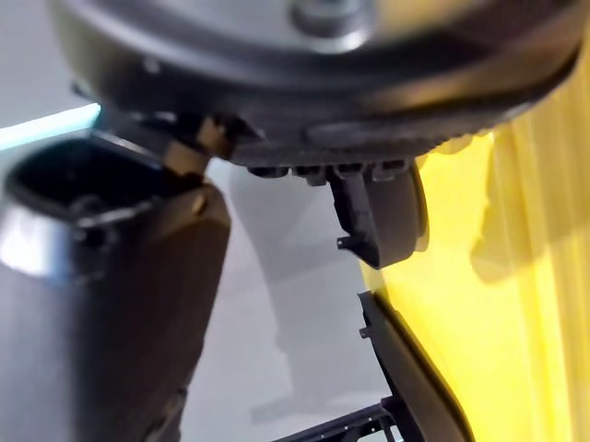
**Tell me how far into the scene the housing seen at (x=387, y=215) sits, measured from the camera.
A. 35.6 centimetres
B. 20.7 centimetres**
B. 20.7 centimetres

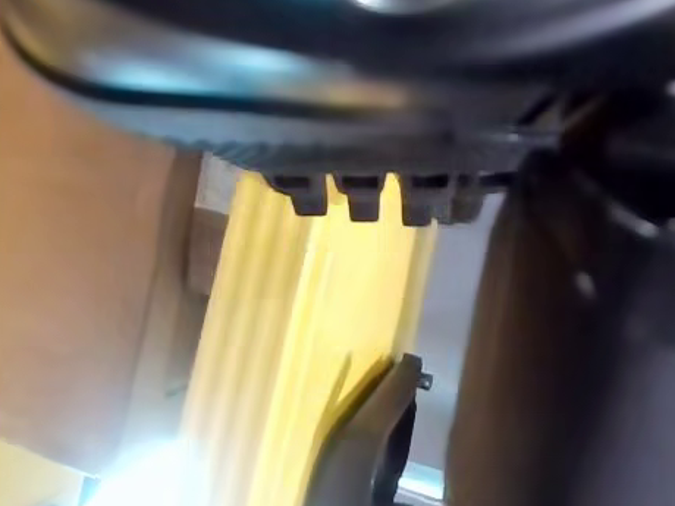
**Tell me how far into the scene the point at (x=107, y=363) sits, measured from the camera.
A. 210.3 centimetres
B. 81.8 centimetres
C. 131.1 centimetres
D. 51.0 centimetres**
D. 51.0 centimetres

